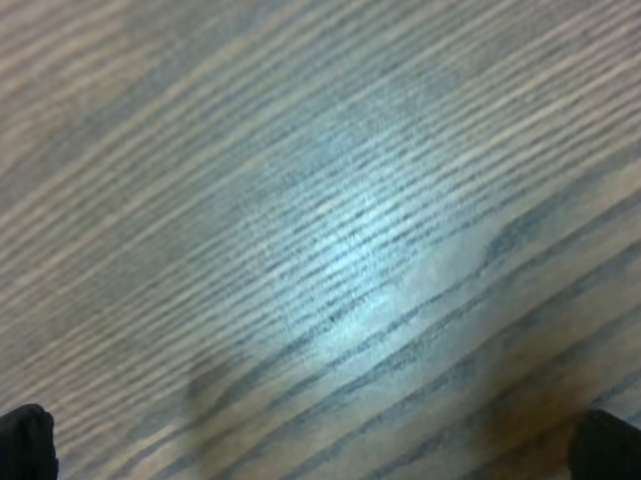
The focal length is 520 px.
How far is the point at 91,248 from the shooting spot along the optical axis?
0.501ft

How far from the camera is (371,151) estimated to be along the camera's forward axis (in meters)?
0.14

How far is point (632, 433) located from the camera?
80 millimetres

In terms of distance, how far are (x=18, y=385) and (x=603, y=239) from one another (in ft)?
0.55

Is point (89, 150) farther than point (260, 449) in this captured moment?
Yes

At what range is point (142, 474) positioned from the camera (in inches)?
5.54

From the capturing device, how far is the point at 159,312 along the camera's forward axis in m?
0.15

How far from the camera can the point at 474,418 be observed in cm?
12.4

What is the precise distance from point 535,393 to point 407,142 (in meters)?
0.07

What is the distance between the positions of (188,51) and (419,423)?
12.3cm

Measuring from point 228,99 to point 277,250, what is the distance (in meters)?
0.05

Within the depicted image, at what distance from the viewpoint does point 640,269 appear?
0.12 meters

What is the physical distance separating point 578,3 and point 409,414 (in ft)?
0.37

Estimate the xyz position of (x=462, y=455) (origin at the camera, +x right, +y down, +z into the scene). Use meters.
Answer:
(0.034, 0.052, 0.124)

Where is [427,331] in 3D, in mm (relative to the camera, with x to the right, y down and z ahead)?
(27, 23, 129)

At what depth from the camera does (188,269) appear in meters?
0.14

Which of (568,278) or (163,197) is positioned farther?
(163,197)

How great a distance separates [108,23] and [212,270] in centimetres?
8.6

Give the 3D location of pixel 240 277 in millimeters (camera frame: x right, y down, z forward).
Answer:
(-22, 10, 142)

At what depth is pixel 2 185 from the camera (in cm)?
16.2

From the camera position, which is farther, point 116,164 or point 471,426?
point 116,164
